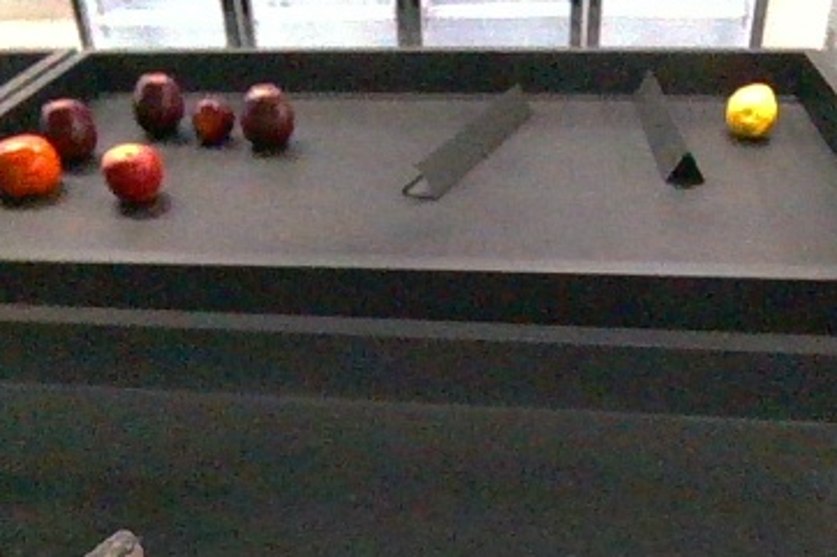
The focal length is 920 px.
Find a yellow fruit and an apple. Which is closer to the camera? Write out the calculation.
Yellow fruit: at (752, 112), depth ≈ 125.3 cm
Apple: at (130, 165), depth ≈ 110.8 cm
Comparison: 110.8 < 125.3
Closer: apple
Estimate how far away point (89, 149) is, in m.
1.253
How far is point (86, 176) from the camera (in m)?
1.209
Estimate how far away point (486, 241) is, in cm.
102.2
